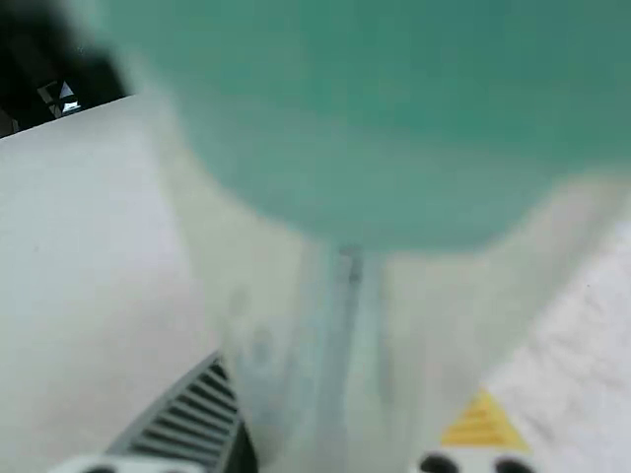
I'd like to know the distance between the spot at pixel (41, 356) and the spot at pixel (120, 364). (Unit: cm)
approx 4.7 centimeters
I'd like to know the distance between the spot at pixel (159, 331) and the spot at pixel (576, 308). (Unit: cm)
approx 21.3 centimeters
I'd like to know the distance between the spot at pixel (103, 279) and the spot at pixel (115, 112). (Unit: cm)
approx 17.8 centimeters
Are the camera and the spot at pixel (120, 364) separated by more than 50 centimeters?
No
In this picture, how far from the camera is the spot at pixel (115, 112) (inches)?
It's roughly 15.0 inches from the lens.
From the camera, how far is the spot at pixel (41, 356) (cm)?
Maybe 24.1 centimeters.
